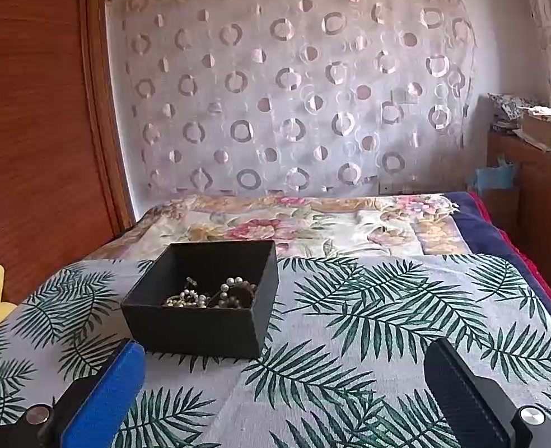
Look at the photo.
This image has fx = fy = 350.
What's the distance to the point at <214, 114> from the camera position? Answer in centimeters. 213.2 centimeters
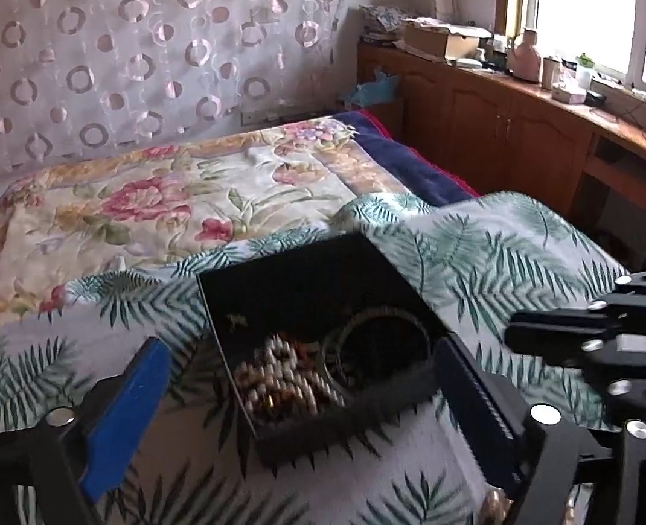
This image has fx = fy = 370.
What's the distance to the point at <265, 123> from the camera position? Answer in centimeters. 203.3 centimeters
